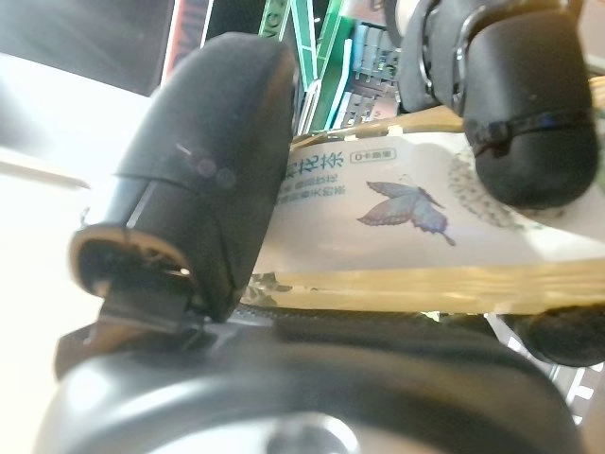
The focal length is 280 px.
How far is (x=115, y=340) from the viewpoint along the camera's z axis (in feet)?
0.178

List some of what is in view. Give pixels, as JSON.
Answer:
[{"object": "butterfly label", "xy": [396, 203]}]
